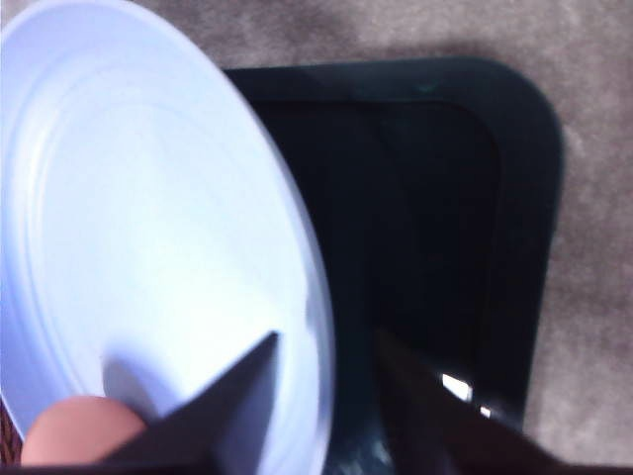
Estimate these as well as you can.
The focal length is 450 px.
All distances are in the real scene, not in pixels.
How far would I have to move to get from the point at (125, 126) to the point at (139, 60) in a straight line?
Going straight from the point at (125, 126) to the point at (139, 60) covers 26 millimeters.

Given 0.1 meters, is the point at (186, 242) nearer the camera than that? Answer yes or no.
no

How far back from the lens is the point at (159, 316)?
Looking through the camera, the point at (159, 316) is about 168 millimeters away.

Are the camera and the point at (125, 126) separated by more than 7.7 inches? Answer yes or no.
no

